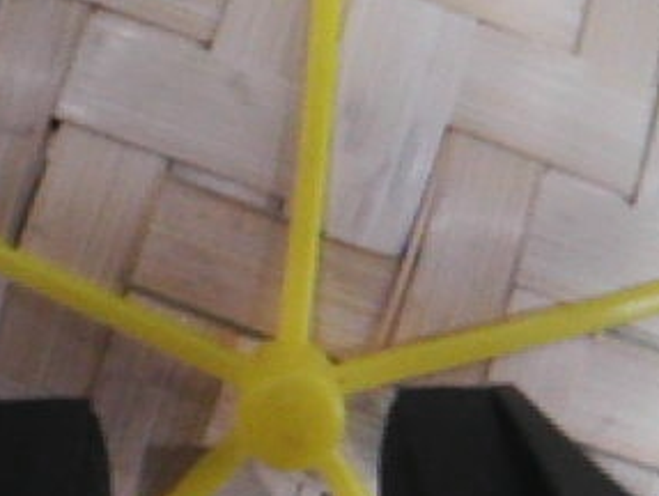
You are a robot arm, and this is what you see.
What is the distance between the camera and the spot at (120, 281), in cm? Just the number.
15.1
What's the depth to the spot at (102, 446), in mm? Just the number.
111
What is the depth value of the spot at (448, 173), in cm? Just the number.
15.4
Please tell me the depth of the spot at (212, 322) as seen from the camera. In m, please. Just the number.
0.151
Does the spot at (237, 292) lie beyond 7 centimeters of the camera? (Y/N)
Y
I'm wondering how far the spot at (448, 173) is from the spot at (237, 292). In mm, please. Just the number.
33
